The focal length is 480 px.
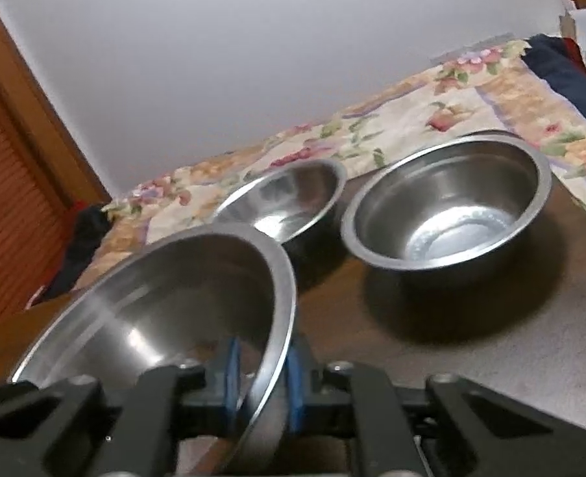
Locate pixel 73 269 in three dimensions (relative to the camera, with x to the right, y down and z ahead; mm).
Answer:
(-593, 85, 1207)

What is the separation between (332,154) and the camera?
1.22 m

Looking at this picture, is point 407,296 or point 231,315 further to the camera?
point 407,296

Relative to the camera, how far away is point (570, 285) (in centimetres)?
21.8

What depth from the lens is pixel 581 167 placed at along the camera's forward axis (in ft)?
2.30

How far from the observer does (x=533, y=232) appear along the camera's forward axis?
262 mm

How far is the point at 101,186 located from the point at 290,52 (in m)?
1.20

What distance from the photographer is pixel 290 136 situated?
1.44m

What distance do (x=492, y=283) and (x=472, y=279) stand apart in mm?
20

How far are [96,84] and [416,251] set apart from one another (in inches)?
88.01

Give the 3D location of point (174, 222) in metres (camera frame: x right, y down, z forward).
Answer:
(-0.321, -0.043, 1.289)

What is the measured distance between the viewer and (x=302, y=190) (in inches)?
15.68

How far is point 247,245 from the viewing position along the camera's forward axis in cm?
18.6

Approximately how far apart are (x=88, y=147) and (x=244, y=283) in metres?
2.42

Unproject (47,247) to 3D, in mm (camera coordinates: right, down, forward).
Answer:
(-720, 29, 1286)

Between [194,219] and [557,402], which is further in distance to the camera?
[194,219]

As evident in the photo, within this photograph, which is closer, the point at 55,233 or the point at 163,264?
the point at 163,264

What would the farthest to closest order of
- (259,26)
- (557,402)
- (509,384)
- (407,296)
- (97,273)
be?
1. (259,26)
2. (97,273)
3. (407,296)
4. (509,384)
5. (557,402)

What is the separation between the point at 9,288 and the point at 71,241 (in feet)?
0.90

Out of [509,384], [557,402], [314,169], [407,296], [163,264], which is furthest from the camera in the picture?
[314,169]

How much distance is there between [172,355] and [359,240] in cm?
12.4

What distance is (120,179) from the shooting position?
7.904ft

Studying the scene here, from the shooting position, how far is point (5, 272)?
1.11 metres
